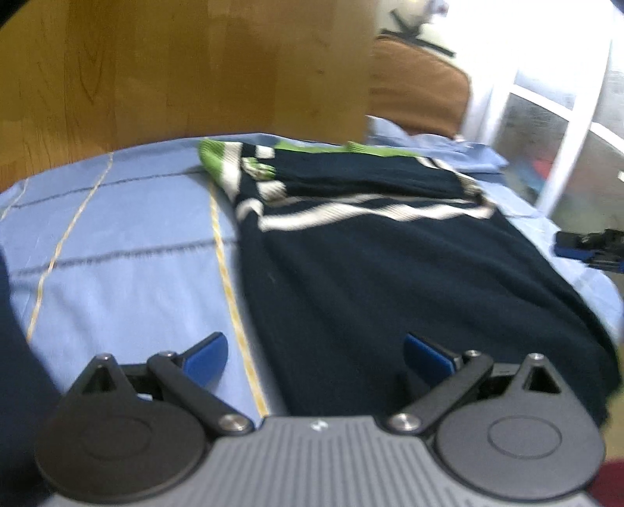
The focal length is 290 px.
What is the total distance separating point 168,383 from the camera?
7.4cm

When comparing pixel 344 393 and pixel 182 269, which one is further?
pixel 182 269

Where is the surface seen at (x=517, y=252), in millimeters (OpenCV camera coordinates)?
(232, -19, 283)

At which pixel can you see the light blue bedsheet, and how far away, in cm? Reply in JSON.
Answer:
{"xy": [117, 242], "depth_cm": 20.8}

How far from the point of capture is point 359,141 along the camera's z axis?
52.3 centimetres

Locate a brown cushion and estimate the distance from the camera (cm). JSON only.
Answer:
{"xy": [417, 90], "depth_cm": 51.3}

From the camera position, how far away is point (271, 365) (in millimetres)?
152

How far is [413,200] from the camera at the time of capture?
330 mm

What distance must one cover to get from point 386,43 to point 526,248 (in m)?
0.439

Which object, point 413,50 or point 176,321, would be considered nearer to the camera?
point 176,321

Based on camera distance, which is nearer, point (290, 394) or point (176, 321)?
point (290, 394)

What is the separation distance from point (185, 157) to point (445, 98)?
57.9 centimetres

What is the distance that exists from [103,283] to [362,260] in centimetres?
20.1

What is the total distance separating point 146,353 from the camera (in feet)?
0.466

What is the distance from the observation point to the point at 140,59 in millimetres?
290

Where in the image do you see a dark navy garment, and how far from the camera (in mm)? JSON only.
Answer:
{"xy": [410, 273], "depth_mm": 229}

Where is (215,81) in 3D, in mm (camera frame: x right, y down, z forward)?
(-160, -293, 368)

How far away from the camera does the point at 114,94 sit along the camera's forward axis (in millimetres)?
303

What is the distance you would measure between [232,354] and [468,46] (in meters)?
0.801

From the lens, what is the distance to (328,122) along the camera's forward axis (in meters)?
0.490

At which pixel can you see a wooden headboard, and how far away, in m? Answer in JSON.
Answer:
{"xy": [176, 66], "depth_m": 0.325}
